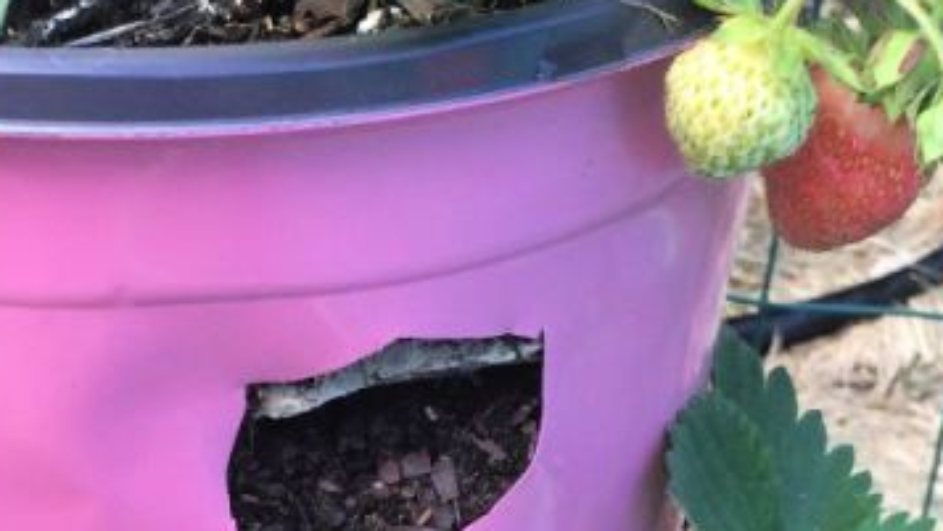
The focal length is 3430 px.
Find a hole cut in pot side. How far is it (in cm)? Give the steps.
Location: (386, 447)
Endpoints: (231, 508), (542, 389)
Span in the image = √((542 − 231)² + (508 − 389)²) = 333 px
Physical span ≈ 6.6 cm
Depth = focal length × physical span ÷ span in the image = 3430 × 6.6 ÷ 333 = 68.0 cm
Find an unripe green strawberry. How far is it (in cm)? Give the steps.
Location: (738, 99)
Endpoints: (696, 170), (780, 30)
Span in the image = √((780 − 696)² + (170 − 30)²) = 163 px
Physical span ≈ 2.9 cm
Depth = focal length × physical span ÷ span in the image = 3430 × 2.9 ÷ 163 = 61.0 cm
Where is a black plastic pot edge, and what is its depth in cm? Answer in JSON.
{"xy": [75, 75], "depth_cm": 59.1}
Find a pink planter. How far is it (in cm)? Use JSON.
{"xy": [125, 342], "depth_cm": 63.7}
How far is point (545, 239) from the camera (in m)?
0.65
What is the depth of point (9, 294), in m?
0.63
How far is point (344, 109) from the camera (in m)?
0.60
